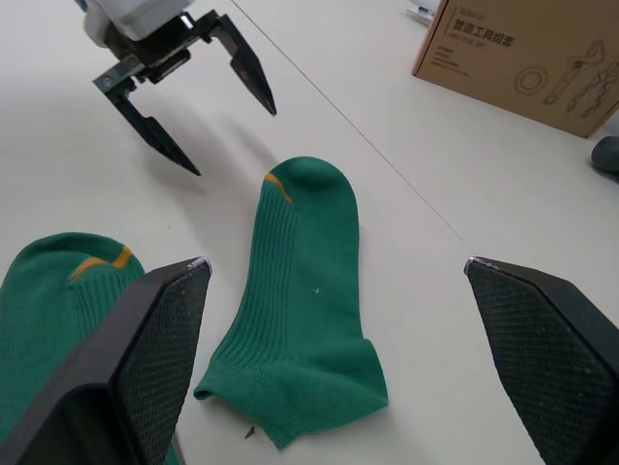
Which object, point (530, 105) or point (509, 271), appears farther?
point (530, 105)

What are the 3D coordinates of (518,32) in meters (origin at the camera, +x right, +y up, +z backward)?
(0.269, 0.257, -0.487)

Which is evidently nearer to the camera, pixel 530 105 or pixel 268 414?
pixel 268 414

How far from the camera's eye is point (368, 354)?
22.7 cm

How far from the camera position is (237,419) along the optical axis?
194 millimetres

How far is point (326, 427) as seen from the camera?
199mm

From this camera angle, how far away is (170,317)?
7.5 cm

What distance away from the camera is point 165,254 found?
0.840 ft

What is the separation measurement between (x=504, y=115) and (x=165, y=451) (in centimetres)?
60.6

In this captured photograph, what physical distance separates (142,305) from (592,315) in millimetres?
80

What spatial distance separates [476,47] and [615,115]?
11.05 inches

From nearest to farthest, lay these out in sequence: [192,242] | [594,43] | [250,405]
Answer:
[250,405] → [192,242] → [594,43]

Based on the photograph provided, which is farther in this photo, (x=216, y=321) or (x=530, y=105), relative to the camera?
(x=530, y=105)

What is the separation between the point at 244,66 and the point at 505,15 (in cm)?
38.9

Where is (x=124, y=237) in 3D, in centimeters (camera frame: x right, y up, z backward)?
(-12.6, -0.3, -25.9)

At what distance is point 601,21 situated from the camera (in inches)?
17.80

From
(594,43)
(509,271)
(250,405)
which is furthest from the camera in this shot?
(594,43)

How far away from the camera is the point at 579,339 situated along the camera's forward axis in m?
0.06

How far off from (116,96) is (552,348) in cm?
27.3

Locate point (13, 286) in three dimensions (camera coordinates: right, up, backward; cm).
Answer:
(-16.9, -3.1, -21.5)

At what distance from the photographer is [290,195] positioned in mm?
310

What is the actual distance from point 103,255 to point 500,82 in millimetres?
546

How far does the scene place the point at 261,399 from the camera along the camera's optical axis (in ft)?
0.64
